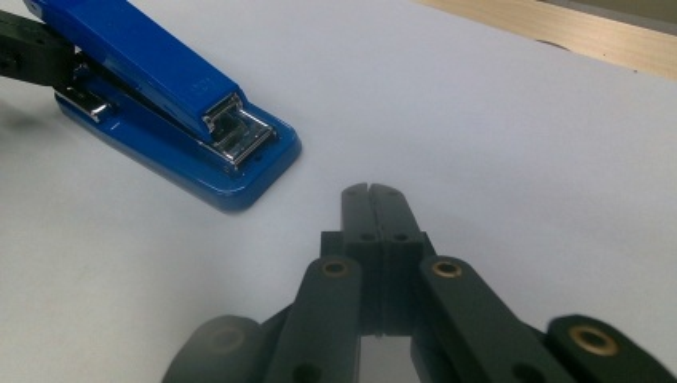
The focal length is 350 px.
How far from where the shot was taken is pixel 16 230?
14.2cm

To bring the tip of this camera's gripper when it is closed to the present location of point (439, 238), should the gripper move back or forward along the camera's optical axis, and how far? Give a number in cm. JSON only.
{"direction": "forward", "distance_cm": 2.6}

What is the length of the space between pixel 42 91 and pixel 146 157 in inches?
3.85

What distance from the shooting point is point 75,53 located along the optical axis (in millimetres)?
164

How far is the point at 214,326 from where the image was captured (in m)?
0.057

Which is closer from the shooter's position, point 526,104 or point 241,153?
point 241,153

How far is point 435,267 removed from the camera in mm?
71

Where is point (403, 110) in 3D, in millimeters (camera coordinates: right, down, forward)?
(34, -42, 182)

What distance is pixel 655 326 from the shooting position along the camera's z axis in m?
0.118

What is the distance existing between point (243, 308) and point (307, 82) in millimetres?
128

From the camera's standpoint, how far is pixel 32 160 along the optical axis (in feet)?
0.537

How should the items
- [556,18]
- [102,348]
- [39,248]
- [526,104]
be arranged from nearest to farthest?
[102,348] < [39,248] < [526,104] < [556,18]

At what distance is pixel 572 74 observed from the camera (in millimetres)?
198

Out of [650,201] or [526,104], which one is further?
[526,104]

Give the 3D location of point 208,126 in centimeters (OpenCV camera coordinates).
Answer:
(-5.1, -2.5, 13.5)

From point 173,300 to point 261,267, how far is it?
0.033m

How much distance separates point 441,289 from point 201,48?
21.3cm

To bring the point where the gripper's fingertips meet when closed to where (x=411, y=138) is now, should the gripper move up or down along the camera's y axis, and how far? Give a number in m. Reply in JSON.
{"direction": "up", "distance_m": 0.033}

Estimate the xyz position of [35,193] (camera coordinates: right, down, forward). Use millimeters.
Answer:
(-134, 1, 152)

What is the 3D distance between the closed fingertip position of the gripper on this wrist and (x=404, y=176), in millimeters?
51

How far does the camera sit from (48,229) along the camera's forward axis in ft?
0.467

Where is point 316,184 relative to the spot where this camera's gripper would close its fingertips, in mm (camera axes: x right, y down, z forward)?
(-18, -9, 42)

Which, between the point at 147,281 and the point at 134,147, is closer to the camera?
the point at 147,281

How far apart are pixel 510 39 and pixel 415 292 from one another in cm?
21.1

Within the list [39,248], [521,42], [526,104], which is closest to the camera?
[39,248]

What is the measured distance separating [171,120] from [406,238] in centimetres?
11.7

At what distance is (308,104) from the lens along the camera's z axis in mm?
185
